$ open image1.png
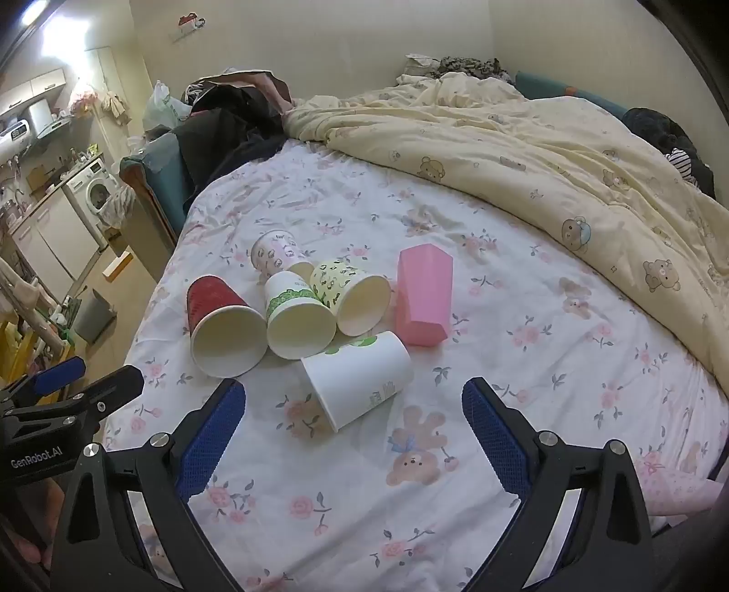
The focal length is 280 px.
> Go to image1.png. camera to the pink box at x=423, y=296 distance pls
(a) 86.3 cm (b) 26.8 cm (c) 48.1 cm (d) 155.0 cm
b
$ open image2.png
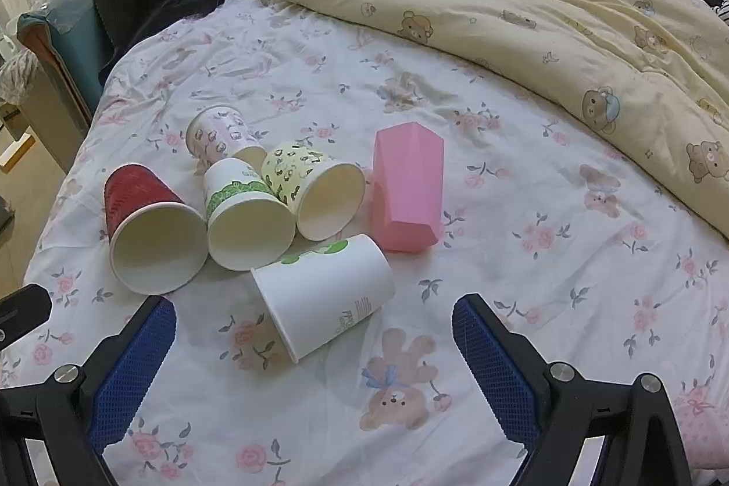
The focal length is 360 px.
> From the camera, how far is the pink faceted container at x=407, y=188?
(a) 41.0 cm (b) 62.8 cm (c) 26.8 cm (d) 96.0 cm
c
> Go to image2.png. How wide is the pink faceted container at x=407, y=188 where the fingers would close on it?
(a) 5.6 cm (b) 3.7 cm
a
